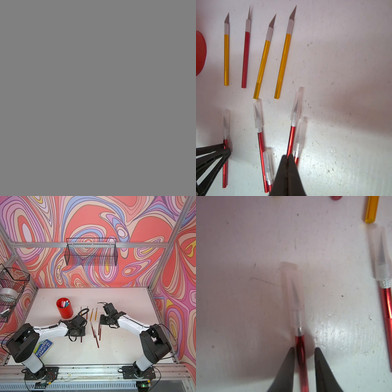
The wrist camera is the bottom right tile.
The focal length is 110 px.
- the cap at pixel (x=382, y=253) depth: 8.9 cm
- pixel (x=373, y=343) distance from pixel (x=309, y=274): 9.2 cm
- measured depth of pixel (x=210, y=250): 8.1 cm
